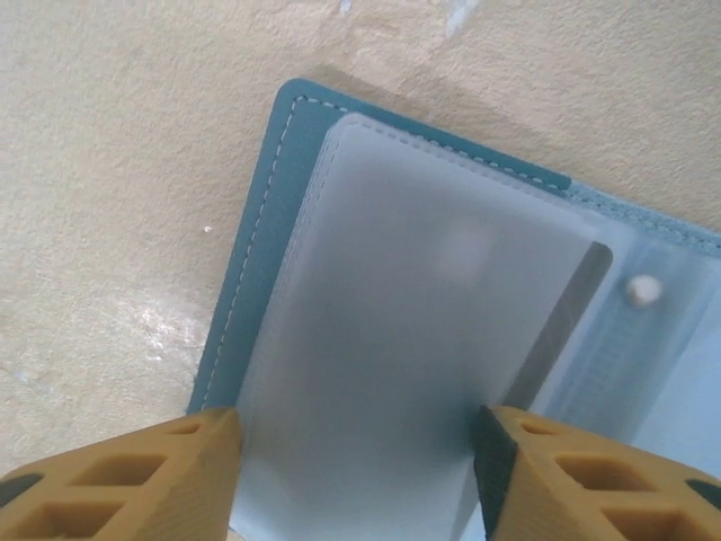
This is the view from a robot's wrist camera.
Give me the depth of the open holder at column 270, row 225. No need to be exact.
Along the camera's viewing axis, the open holder at column 270, row 225 is 0.09 m out.
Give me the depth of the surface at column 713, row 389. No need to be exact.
Along the camera's viewing axis, the surface at column 713, row 389 is 0.09 m out.
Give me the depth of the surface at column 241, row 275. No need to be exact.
Along the camera's viewing axis, the surface at column 241, row 275 is 0.09 m out.
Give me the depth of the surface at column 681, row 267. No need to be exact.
Along the camera's viewing axis, the surface at column 681, row 267 is 0.09 m out.
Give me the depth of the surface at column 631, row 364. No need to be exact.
Along the camera's viewing axis, the surface at column 631, row 364 is 0.09 m out.
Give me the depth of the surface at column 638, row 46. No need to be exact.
Along the camera's viewing axis, the surface at column 638, row 46 is 0.08 m out.
